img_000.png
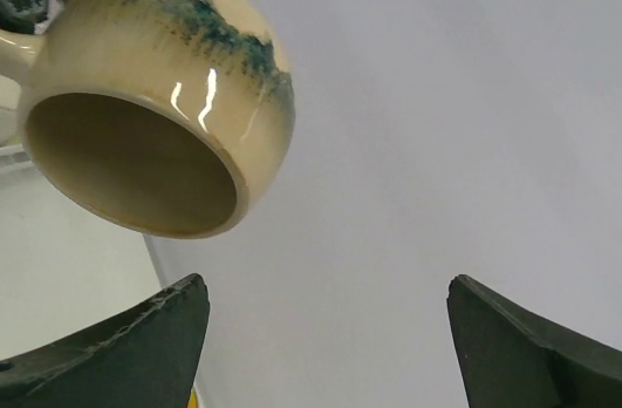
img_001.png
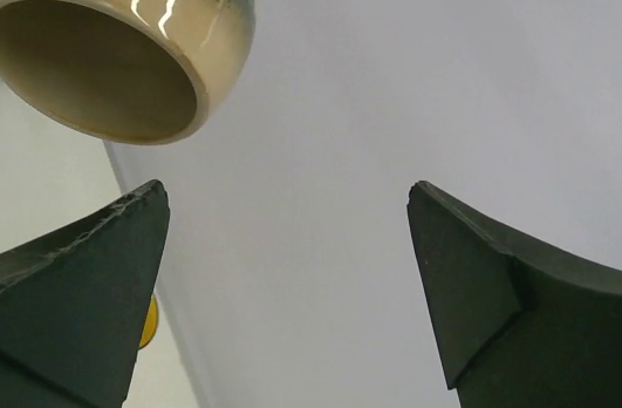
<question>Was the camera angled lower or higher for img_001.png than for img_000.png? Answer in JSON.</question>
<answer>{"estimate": "lower"}</answer>
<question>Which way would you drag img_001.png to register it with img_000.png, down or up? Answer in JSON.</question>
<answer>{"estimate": "down"}</answer>
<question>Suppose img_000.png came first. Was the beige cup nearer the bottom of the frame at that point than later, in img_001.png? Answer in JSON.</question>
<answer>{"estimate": "yes"}</answer>
